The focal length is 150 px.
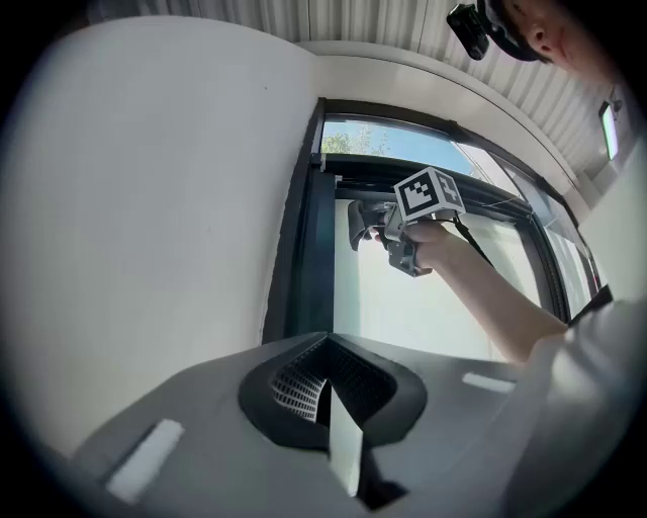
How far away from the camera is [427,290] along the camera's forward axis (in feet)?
1.017

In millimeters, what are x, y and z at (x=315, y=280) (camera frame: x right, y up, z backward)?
(-12, -33, -226)

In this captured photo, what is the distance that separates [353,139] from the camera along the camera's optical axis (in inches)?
24.02

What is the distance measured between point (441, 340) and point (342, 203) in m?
0.415

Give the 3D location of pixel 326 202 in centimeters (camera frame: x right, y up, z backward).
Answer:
(0.5, 11.0, -29.0)

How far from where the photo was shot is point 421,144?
64.8 centimetres

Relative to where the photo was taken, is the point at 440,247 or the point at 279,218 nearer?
the point at 440,247

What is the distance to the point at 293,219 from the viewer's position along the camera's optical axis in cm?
26.0

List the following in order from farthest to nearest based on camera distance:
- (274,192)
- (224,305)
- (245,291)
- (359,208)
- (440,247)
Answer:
(359,208), (274,192), (440,247), (245,291), (224,305)

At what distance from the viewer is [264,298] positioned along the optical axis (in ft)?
0.712

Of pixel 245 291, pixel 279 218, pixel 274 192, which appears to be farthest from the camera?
pixel 279 218

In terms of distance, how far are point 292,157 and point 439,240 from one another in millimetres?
348

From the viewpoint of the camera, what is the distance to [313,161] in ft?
1.069

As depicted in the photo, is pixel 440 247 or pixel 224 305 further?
pixel 440 247

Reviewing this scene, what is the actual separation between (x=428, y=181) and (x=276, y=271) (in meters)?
0.256

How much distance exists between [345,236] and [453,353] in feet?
1.237

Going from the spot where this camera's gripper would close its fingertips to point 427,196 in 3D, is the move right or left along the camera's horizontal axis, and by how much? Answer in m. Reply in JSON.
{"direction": "right", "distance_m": 0.136}

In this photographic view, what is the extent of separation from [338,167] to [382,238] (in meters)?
0.195

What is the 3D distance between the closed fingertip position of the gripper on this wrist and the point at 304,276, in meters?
0.128

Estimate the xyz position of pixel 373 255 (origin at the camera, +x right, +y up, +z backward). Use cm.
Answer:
(11.5, 0.8, -34.4)

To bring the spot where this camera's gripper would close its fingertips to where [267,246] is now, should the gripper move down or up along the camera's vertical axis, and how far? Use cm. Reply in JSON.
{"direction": "up", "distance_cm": 7.3}

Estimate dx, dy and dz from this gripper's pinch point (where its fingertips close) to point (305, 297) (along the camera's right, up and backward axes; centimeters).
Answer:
(-3.4, -0.3, -10.6)

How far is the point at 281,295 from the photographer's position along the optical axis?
0.206 metres

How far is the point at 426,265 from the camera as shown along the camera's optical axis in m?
0.218

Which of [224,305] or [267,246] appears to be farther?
[267,246]

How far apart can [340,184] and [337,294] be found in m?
0.243

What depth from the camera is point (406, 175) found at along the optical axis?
0.325m
